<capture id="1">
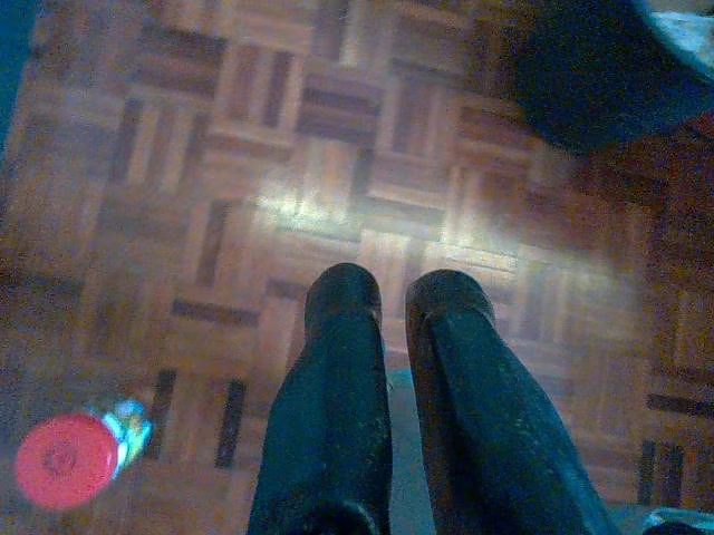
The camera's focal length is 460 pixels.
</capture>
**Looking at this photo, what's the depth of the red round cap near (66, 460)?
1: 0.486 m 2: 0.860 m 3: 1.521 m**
1

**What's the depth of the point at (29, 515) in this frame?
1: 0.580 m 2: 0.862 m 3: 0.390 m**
1

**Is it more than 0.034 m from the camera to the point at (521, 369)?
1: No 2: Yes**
2

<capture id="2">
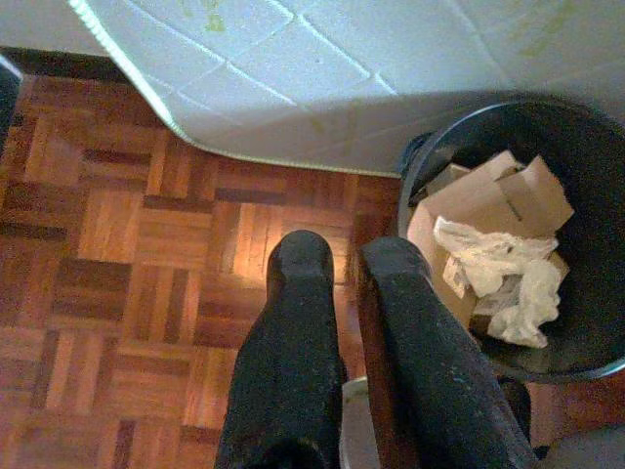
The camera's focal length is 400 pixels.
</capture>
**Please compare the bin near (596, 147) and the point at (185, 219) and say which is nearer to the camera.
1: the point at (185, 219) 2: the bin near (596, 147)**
2

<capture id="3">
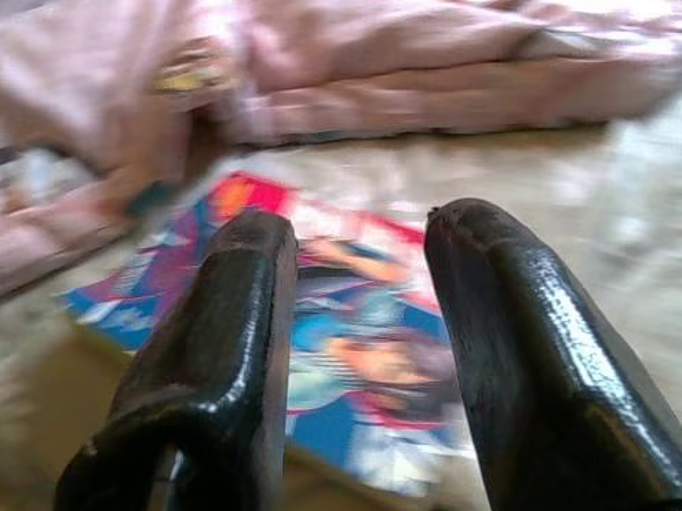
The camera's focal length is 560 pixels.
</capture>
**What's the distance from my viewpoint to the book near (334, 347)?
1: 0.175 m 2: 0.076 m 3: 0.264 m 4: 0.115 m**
3

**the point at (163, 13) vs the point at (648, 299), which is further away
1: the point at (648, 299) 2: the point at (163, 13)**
2

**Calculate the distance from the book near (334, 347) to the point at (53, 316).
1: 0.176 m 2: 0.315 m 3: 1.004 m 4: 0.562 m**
1

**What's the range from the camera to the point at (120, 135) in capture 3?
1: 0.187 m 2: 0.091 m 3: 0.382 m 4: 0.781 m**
3

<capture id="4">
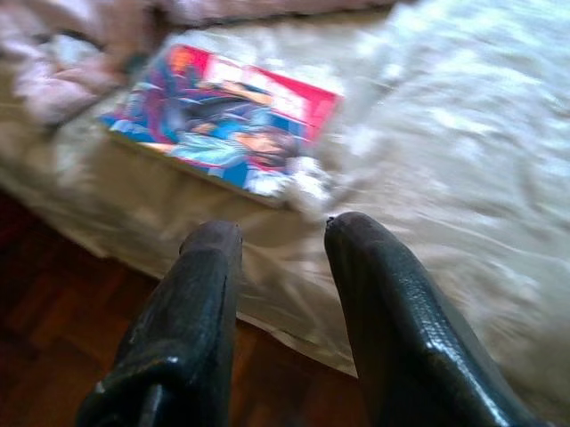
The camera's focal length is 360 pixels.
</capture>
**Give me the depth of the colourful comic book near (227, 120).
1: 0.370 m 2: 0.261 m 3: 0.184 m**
1

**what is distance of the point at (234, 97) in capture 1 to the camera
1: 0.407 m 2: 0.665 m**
2

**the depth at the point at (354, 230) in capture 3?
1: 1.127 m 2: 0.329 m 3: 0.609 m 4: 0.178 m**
2

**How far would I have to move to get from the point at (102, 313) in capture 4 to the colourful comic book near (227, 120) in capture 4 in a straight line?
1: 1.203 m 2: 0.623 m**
2

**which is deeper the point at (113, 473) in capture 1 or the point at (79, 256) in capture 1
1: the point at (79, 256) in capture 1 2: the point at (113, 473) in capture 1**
1

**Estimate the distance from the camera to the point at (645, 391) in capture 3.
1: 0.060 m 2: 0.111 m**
1

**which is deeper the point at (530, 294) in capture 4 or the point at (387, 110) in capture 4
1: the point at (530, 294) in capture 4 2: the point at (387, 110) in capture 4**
2

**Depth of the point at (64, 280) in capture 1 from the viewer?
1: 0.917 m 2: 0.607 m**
2

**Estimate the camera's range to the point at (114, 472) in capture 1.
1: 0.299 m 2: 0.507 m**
2

